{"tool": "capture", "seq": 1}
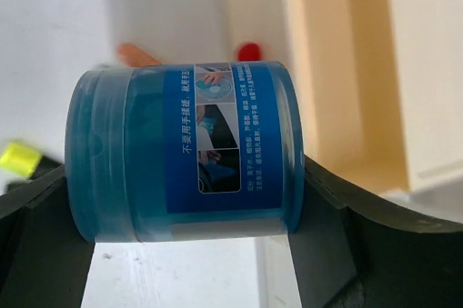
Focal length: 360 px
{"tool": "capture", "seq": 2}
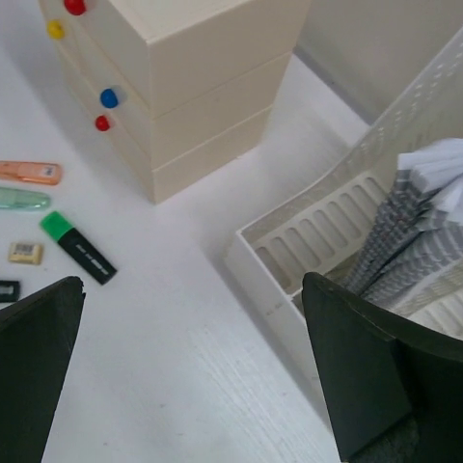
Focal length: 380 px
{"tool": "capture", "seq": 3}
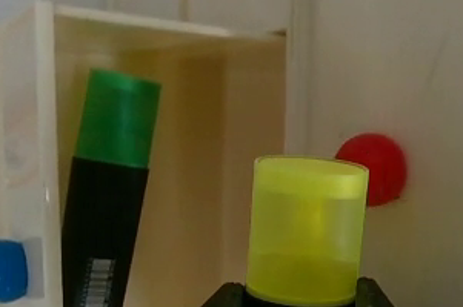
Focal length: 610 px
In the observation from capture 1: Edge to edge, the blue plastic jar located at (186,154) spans 7.0 cm.
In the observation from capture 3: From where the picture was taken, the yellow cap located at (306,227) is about 13.0 cm away.
